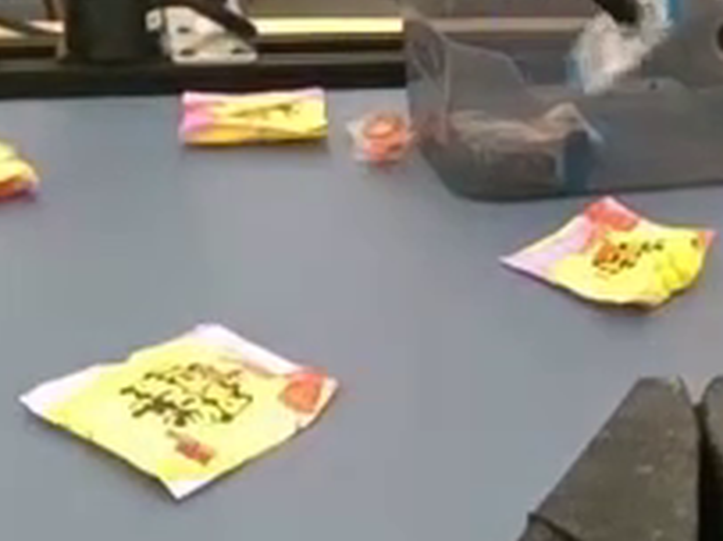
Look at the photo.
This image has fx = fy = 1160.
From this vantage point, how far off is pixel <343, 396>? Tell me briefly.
Pixel <343, 396> lies at roughly 42.0cm from the camera.
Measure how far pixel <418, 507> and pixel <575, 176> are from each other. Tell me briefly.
As the crow flies, pixel <418, 507> to pixel <575, 176> is 26.9cm.
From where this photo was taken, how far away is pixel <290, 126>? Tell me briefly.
In camera coordinates, pixel <290, 126> has a depth of 64.9cm.
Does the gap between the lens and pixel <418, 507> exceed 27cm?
yep
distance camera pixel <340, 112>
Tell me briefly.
From where the picture was taken, pixel <340, 112> is about 70.0cm away.
